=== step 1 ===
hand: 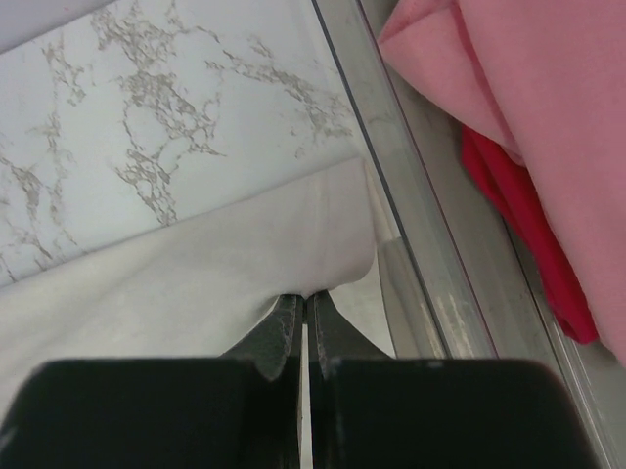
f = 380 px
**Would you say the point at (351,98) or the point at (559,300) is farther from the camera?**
point at (351,98)

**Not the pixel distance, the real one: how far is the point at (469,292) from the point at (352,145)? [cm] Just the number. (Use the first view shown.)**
9.9

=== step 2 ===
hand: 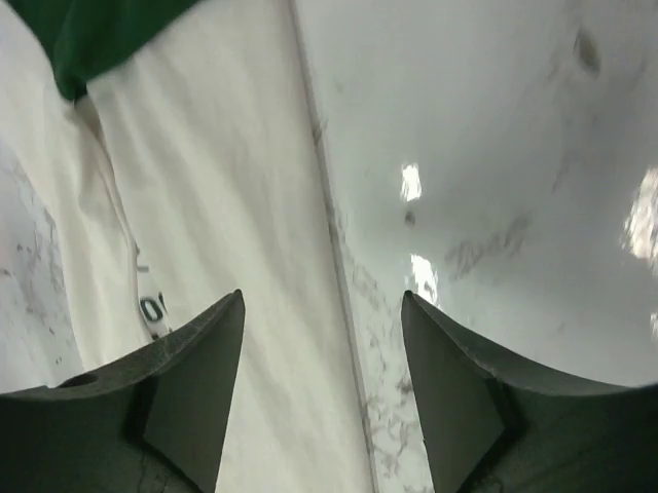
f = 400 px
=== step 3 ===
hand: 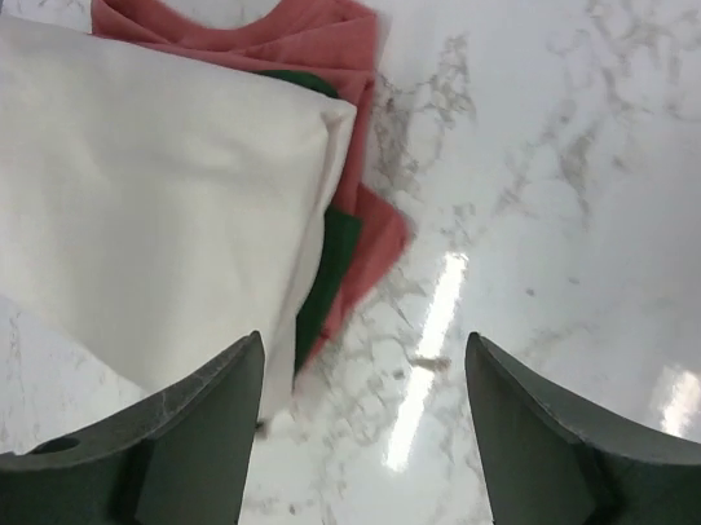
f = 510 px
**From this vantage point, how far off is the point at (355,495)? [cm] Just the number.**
31.9

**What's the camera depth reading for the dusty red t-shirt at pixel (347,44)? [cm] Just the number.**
29.5

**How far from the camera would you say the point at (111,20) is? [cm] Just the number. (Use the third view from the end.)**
22.6

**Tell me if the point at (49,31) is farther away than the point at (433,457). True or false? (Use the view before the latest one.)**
true

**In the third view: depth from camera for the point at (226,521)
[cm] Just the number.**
11.2

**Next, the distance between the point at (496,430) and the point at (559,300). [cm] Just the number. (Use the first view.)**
16.6

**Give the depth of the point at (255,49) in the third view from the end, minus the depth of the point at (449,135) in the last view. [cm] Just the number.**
-7.3

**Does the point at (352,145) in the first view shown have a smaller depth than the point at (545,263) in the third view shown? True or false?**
true

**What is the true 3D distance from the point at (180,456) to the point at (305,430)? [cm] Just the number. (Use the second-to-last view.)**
17.2

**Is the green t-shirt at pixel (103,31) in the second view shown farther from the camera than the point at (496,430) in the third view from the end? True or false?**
true

